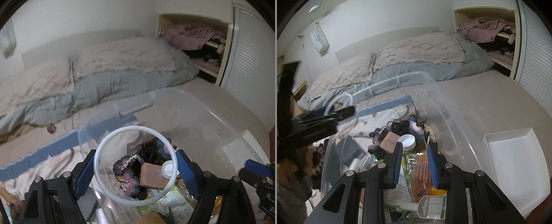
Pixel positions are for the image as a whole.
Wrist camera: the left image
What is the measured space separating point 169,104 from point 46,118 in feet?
1.89

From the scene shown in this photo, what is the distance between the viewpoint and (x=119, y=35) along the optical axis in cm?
92.1

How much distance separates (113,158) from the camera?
33.3 cm

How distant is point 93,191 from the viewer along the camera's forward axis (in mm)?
225

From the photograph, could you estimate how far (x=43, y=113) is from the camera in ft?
1.43

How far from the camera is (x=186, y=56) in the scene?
0.88m

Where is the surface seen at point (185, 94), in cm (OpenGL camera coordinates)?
(12.1, 4.7, -26.8)

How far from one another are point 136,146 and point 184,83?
66.6cm

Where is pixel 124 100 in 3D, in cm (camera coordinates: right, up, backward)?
(-2.9, 2.4, -24.8)

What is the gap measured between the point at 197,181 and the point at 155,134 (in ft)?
0.23

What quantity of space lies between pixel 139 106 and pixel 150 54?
62.4 centimetres

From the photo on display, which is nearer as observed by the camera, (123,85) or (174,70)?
(123,85)

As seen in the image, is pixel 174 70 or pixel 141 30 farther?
pixel 141 30

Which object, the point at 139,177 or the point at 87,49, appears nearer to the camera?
the point at 139,177

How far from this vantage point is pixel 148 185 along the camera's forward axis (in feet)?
0.73

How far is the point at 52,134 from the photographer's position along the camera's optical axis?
1.370 ft

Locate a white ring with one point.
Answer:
[107,142]

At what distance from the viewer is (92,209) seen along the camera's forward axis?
0.608 ft
